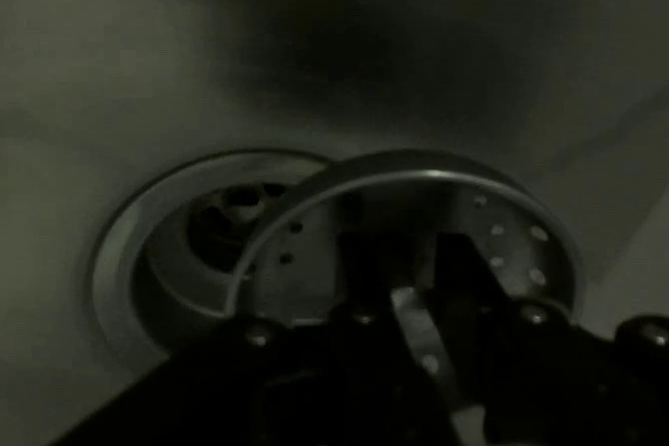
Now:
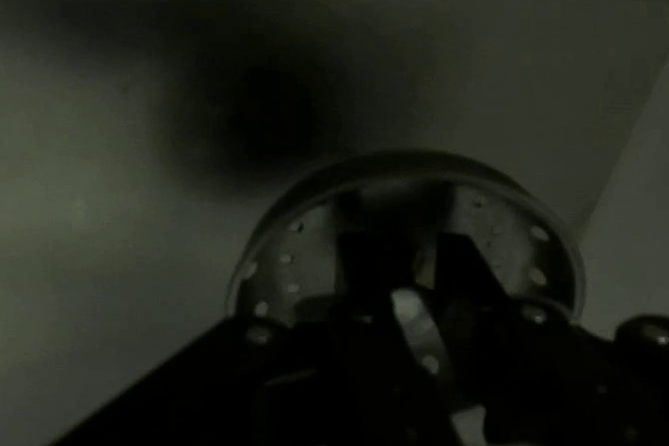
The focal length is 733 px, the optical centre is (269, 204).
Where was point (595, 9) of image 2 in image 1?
out of view
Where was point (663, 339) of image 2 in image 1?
on the gripper
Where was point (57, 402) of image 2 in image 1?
[133, 30]
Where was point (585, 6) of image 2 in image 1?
out of view
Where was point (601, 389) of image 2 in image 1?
on the gripper
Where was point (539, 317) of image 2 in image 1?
on the gripper
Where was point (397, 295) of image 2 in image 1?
on the gripper
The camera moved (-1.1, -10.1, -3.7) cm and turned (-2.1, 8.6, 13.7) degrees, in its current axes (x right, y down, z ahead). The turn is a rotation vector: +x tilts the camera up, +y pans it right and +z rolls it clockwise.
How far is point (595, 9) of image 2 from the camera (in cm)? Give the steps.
In image 1: out of view, so can't triangulate
Estimated depth ≈ 20.6 cm
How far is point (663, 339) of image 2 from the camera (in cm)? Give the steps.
In image 1: it moves with the camera, so can't triangulate
Estimated depth ≈ 11.8 cm
